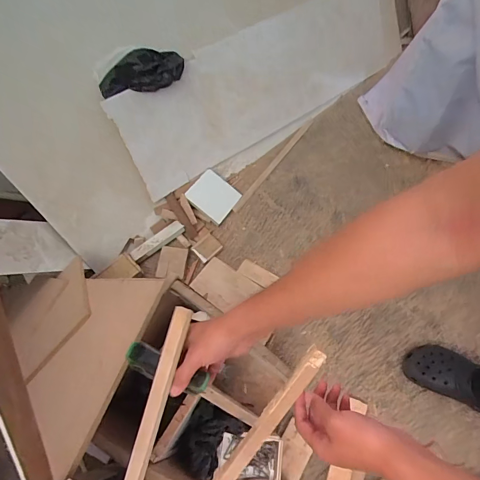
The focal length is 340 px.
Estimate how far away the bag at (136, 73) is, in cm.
84.8
